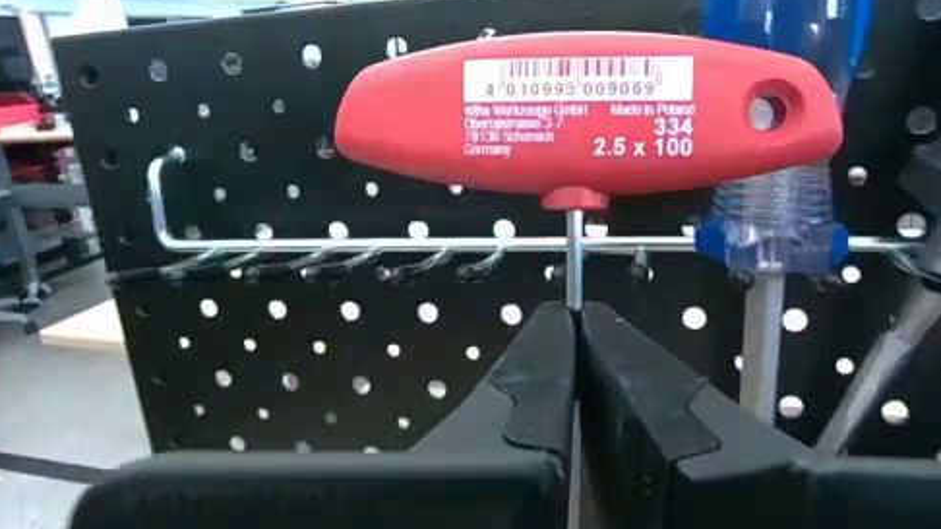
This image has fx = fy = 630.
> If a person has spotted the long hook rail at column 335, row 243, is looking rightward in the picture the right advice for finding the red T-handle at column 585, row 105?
Yes.
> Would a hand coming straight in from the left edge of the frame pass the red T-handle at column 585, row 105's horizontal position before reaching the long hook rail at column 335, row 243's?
No.
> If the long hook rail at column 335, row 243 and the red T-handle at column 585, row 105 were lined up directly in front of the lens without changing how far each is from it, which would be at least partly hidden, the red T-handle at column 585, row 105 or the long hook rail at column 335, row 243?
The long hook rail.
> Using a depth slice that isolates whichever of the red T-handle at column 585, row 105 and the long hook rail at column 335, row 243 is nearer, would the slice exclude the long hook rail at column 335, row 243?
Yes.
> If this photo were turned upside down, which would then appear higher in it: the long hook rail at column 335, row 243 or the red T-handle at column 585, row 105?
The long hook rail.
